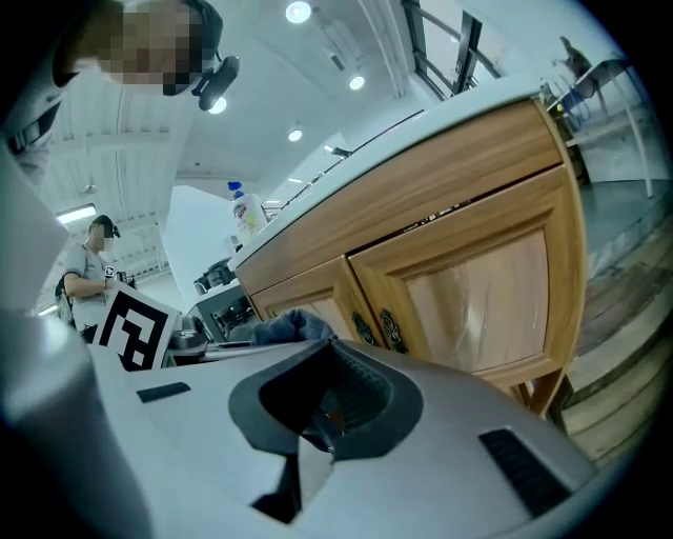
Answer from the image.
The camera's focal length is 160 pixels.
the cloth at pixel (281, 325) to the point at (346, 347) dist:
87 millimetres
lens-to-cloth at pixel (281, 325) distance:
157 millimetres
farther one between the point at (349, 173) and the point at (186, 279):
the point at (186, 279)
